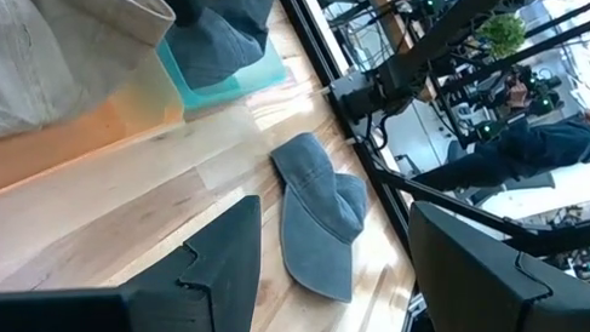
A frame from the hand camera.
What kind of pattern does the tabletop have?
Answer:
Wood grain in planks
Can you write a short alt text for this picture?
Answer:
A robot gripper hovers over a wooden table with a cap lying on it and more fabric items in coloured trays nearby.
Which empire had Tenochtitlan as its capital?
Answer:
Tenochtitlan was the capital of the Aztec Empire.
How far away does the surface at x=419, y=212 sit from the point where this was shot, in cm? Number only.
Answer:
10
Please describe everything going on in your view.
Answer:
My two dark gripper fingers are at the bottom of the view, above a wooden table where a grey-blue cap lies. At the upper left, a beige fabric item and a dark cap sit by an orange and a teal container. Beyond the table edge there is a busy workspace with black robotic equipment, a green plant and a person in dark clothing.
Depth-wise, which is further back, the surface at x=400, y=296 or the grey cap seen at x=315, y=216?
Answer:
surface at x=400, y=296
